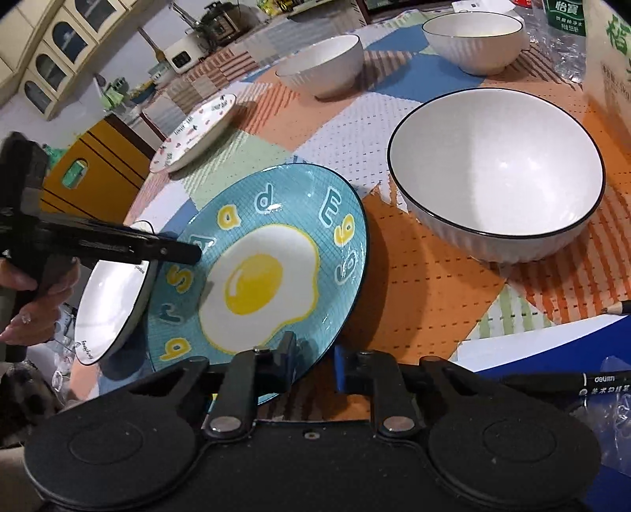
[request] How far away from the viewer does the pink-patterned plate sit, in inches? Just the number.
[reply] 19.7
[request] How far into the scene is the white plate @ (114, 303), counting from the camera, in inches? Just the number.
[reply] 13.3
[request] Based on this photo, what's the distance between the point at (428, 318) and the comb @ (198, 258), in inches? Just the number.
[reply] Not visible
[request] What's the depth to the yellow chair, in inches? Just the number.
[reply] 23.4
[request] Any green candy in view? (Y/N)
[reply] N
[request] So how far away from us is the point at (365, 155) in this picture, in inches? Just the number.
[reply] 9.7
